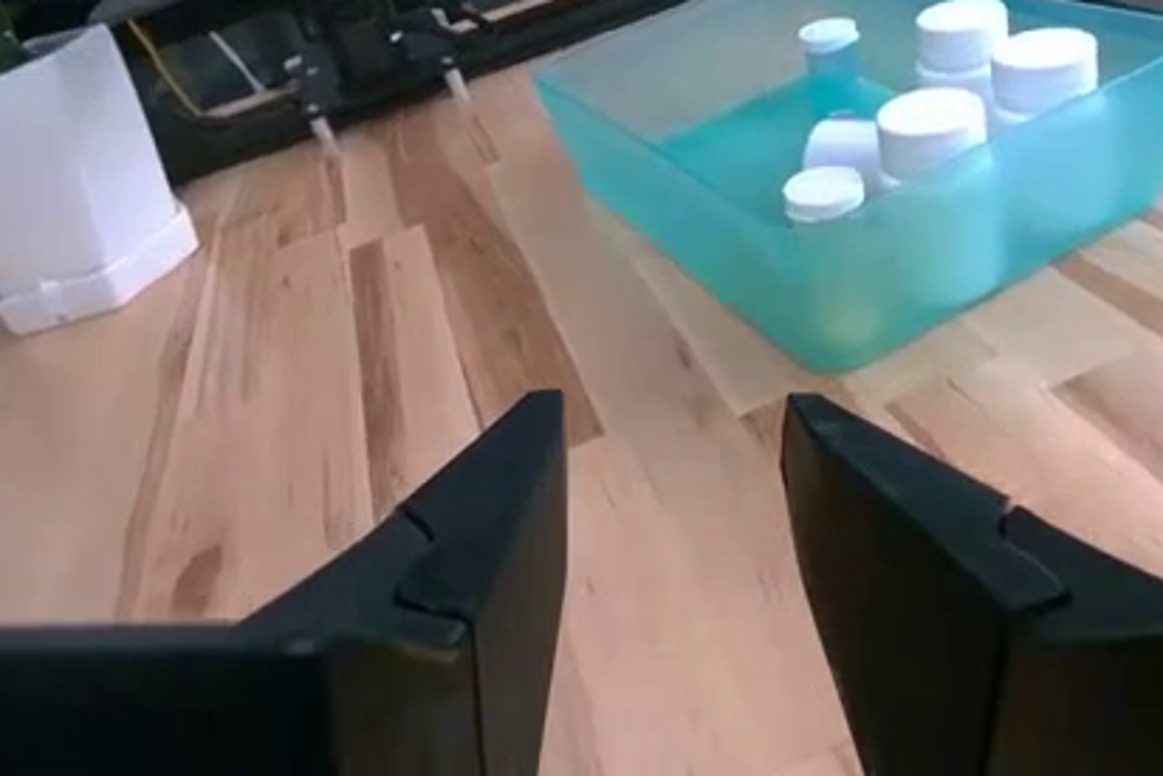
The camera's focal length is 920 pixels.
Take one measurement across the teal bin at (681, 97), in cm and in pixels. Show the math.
True size ≈ 21.7 cm
Edge pixels: (649, 238), (1142, 14)
Size in the image = √((1142 - 649)² + (238 - 14)²) = 542 px
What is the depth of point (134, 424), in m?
0.429
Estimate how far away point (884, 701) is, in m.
0.078
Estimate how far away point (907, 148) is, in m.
0.319
